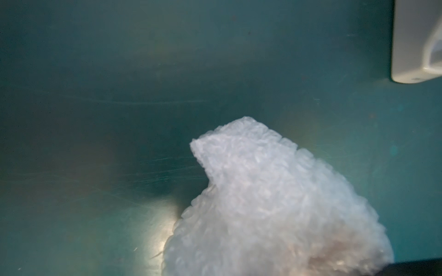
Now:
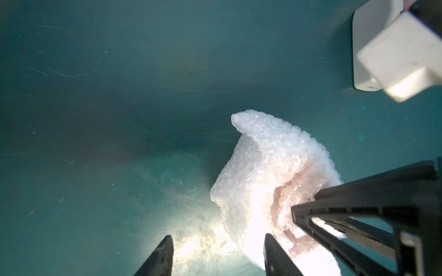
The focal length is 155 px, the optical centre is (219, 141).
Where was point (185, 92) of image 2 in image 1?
[128, 109]
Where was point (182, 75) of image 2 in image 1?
[121, 79]
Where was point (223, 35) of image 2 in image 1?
[188, 2]
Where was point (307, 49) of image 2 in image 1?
[327, 22]
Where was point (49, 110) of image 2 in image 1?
out of view
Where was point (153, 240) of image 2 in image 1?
out of view
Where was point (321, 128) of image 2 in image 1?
[342, 143]
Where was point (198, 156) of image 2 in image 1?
[161, 206]
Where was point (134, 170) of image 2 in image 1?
[55, 242]
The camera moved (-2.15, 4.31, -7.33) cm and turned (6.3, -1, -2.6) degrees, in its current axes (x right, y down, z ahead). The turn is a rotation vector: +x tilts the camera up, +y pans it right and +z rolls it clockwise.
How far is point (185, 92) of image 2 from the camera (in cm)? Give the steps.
Same point in image 1: (128, 109)
Lens distortion: small
Without the rotation = (128, 109) rotated by (-6.3, 1, 2.6) degrees = (134, 123)
Shift in x = 134 − 185 = -51 px
Pixels from centre = 134 − 219 = -85 px
Depth = (focal length × move right − pixels from centre × move ahead) / shift = (155 × (-2.15) − (-85) × (-7.33)) / (-51) = (-333.25 − 623.05) / (-51) = -956.3 / (-51) = 18.8 cm
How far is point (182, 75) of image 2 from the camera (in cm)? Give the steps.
Same point in image 1: (121, 79)
Lens distortion: small, but non-square pixels can throw off triangulation
Depth ≈ 18.7 cm
